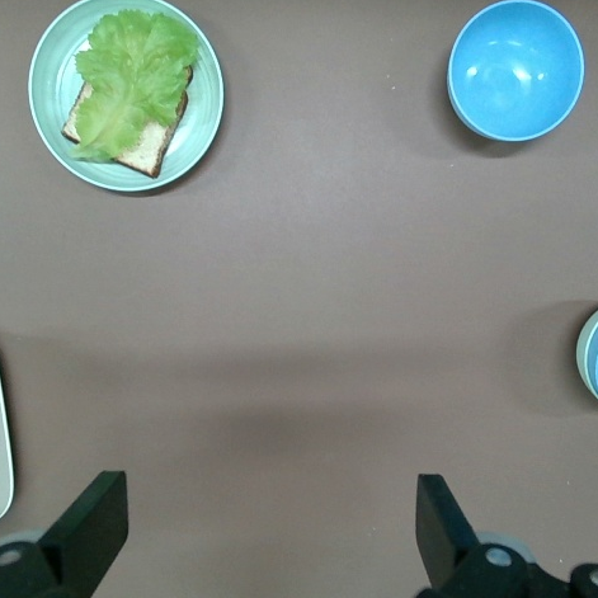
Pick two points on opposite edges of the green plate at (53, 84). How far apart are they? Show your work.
Real span ≈ 19.8 cm
Edge pixels: (37, 47), (214, 135)
Span in the image = √((214 - 37)² + (135 - 47)²) = 198 px
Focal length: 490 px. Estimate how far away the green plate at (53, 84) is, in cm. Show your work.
Distance from the camera = focal length × real span / span in the image = 490 × 19.8 / 198 = 49.0 cm
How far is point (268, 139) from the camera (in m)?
0.53
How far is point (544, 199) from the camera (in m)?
0.54
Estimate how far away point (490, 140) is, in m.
0.53
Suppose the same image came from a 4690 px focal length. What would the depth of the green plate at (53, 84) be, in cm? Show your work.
Distance from the camera = focal length × real span / span in the image = 4690 × 19.8 / 198 = 469.0 cm
